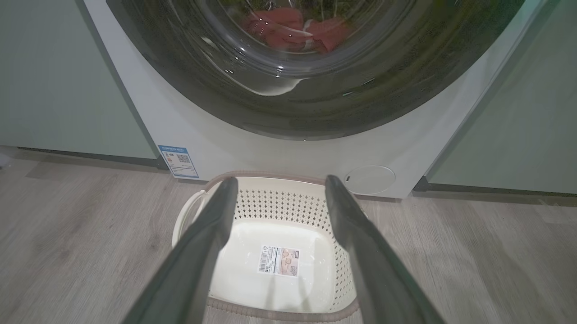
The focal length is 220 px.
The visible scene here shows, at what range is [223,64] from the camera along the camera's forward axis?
34.4 cm

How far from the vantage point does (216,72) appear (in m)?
0.35

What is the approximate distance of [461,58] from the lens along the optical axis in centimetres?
28.1

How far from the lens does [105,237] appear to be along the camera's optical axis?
535 millimetres

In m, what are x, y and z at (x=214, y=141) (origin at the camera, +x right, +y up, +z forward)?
(-0.167, 0.064, 0.496)

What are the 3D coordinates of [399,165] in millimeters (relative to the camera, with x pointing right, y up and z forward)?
(249, 11, 498)

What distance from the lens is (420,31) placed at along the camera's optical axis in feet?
0.93

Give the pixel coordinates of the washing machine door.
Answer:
(315, 107)

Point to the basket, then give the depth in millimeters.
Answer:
(289, 202), 512 millimeters

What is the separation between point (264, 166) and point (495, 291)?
0.59 meters

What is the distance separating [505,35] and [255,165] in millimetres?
490

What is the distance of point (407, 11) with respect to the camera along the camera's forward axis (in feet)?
0.93

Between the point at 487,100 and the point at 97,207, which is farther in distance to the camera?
the point at 97,207

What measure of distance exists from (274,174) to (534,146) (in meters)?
0.56

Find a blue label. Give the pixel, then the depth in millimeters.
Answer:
(179, 159), 557 millimeters

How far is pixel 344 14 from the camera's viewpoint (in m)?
0.36

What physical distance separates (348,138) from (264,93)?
19.3 cm

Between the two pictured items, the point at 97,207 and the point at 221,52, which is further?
the point at 97,207

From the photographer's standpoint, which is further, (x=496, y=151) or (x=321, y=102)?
(x=496, y=151)

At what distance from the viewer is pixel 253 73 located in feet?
1.18
